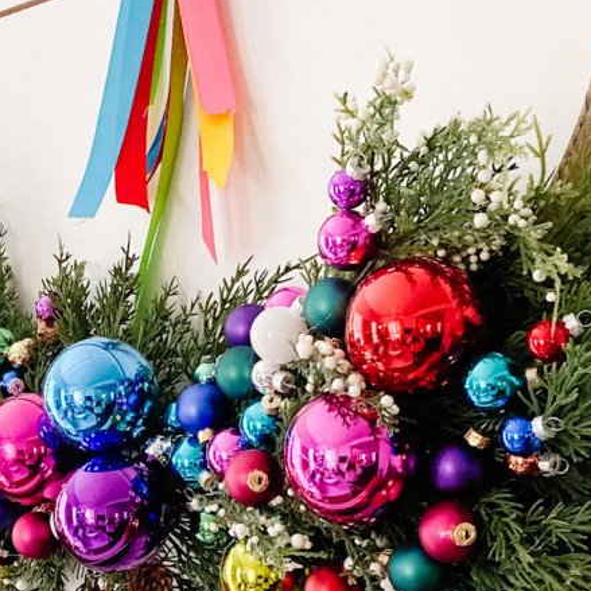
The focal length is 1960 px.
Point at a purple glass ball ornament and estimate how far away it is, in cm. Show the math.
Position in the image: (343, 459)
Opposite edges: (300, 408), (385, 509)
Apparent size = √((385 - 300)² + (509 - 408)²) = 132 px
True size ≈ 5.3 cm
Depth = focal length · true size / apparent size = 1960 · 5.3 / 132 = 78.7 cm
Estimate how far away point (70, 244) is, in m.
1.100
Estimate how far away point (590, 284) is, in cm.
76.8
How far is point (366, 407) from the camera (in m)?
0.798
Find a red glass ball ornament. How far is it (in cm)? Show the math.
Position in the image: (411, 325)
Opposite edges: (365, 378), (458, 265)
Apparent size = √((458 - 365)² + (378 - 265)²) = 146 px
True size ≈ 5.8 cm
Depth = focal length · true size / apparent size = 1960 · 5.8 / 146 = 77.9 cm
